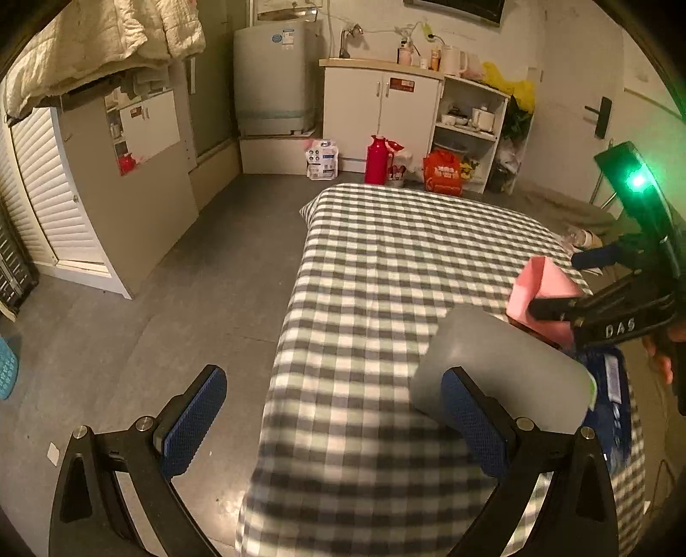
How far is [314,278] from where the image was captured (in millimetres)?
232

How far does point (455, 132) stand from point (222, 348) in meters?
1.924

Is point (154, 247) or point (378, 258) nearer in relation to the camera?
point (378, 258)

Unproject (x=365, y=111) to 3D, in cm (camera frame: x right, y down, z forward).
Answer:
(20.1, -113.2, 135.1)

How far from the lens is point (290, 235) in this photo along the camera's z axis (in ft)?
3.794

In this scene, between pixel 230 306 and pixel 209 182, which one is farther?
pixel 209 182

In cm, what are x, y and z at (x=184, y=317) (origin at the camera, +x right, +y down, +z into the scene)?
(-51.9, 8.4, 81.4)

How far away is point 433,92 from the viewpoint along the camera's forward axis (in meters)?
1.173

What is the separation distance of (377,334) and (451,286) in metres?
0.095

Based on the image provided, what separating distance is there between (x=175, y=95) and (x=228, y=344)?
115.4 cm

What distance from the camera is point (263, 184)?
60.35 inches

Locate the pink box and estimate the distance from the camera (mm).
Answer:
(545, 287), 161 mm

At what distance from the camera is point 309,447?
0.137 m

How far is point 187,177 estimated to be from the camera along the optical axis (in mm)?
1078

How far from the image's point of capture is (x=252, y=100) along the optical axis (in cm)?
126.9

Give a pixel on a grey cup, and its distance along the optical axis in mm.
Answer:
(501, 368), 104 mm

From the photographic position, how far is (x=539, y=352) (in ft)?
0.341

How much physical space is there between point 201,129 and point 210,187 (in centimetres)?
36.9

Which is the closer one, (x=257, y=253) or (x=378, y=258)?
(x=378, y=258)

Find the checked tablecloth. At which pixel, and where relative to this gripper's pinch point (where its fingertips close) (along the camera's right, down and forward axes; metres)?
[386, 266], offset (0.050, -0.061, 0.117)
